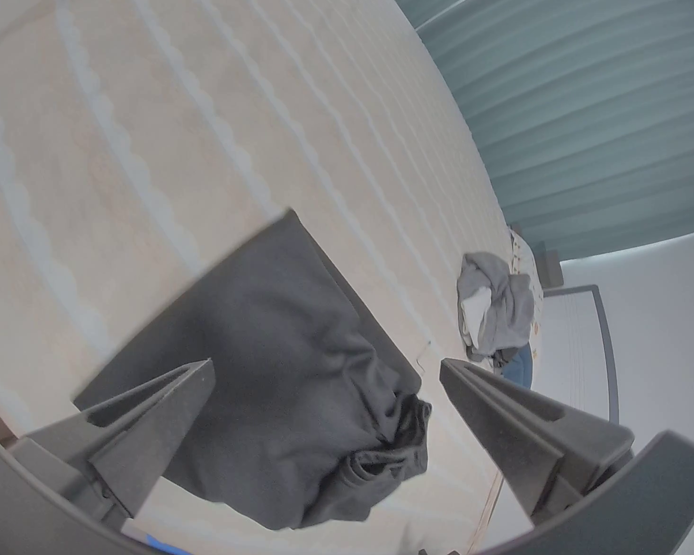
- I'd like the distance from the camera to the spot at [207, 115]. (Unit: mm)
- 151 mm
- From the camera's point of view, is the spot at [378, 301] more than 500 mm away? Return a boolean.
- false
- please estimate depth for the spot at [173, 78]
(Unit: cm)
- 12.8 cm
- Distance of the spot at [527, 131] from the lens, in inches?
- 41.6 in
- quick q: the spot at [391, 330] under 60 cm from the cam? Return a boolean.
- true
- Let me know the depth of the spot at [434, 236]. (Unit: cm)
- 42.0 cm
